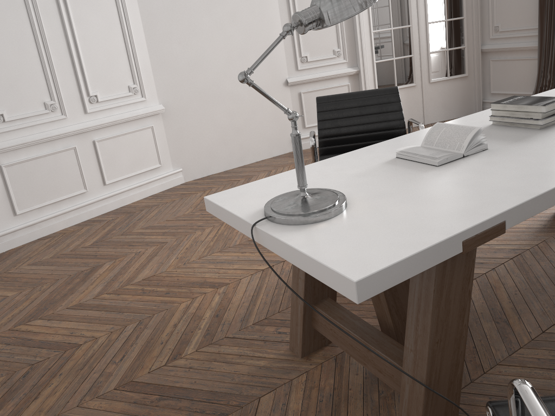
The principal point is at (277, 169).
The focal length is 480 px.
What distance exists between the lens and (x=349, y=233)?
52.4 inches

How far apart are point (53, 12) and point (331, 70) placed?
2861 millimetres

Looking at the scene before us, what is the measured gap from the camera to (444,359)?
4.71ft

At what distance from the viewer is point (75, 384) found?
2046mm

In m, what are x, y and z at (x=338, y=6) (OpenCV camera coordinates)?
(0.18, -0.47, 1.39)

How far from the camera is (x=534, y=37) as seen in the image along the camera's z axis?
5224mm

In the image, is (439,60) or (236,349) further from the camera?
(439,60)

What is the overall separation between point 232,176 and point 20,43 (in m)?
2.17

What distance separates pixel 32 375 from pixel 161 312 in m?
0.63

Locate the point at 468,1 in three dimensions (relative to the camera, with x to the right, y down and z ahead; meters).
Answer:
(2.21, -1.95, 5.56)

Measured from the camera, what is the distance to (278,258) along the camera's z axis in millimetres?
2909

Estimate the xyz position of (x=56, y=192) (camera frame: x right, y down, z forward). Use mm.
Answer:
(-1820, 193, 3948)

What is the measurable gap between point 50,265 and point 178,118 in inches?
74.9

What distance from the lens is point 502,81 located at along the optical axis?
567 cm

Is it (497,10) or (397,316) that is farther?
(497,10)

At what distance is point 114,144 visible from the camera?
428 centimetres

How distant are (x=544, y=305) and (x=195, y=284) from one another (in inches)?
69.7

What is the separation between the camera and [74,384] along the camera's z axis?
205 cm

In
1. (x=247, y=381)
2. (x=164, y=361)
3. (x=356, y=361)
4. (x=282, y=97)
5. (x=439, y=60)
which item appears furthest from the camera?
(x=439, y=60)

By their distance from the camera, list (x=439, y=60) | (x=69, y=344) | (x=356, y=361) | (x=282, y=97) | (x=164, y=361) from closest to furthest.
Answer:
(x=356, y=361)
(x=164, y=361)
(x=69, y=344)
(x=282, y=97)
(x=439, y=60)

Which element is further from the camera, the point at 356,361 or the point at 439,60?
the point at 439,60

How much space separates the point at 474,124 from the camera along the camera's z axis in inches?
91.7

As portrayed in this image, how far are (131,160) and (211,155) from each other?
851 mm
